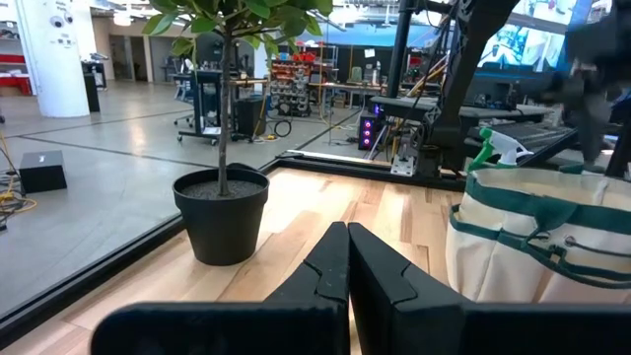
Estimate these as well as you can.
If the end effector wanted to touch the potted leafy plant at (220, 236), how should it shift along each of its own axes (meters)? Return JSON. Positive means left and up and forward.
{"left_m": 0.133, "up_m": -0.144, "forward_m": 0.251}
